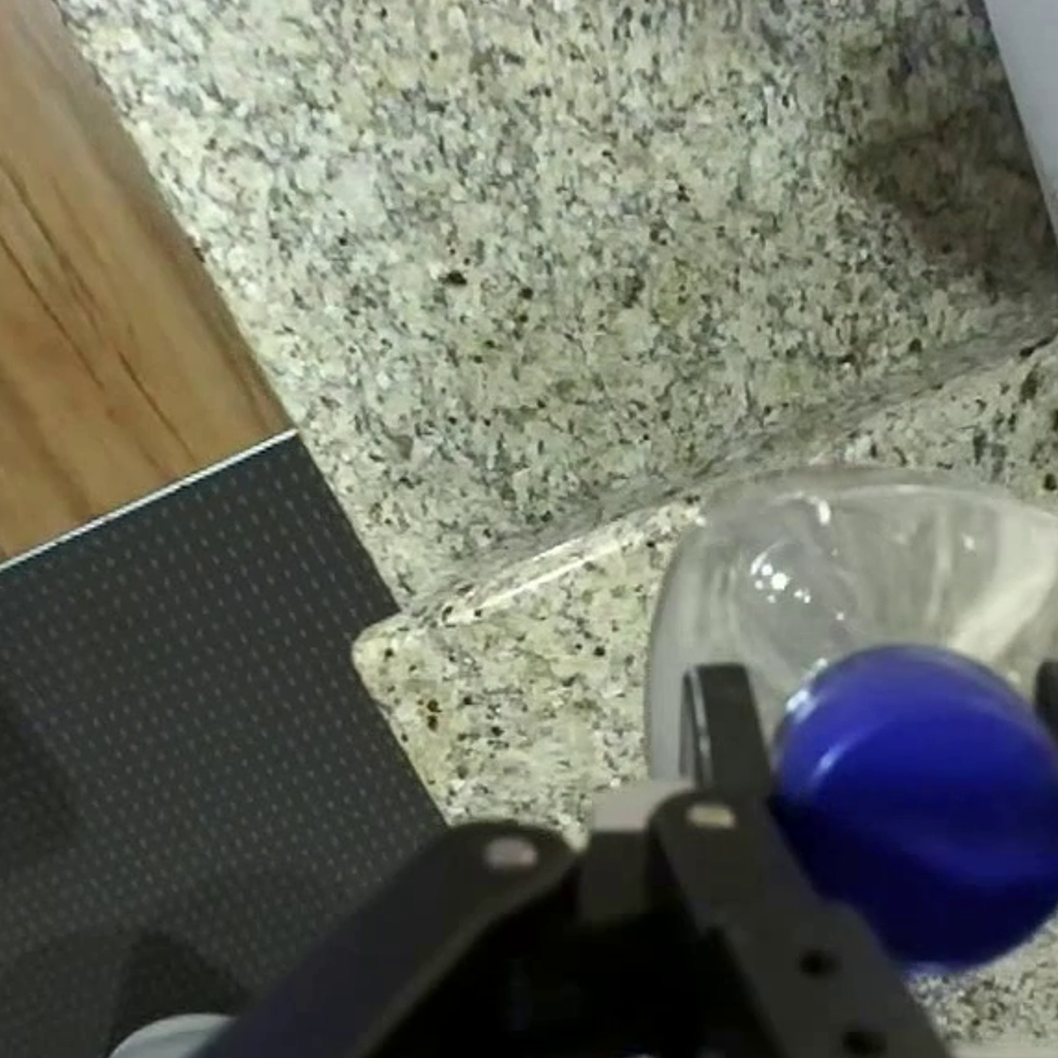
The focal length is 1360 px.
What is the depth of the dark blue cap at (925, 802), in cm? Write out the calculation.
True size: about 3.6 cm
Endpoints: (831, 666), (1022, 941)
Apparent size = sqrt((1022 - 831)^2 + (941 - 666)^2) = 335 px
Depth = focal length * true size / apparent size = 1360 * 3.6 / 335 = 14.6 cm
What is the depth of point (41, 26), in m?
1.490
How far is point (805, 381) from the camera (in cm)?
81.7
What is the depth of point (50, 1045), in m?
2.055
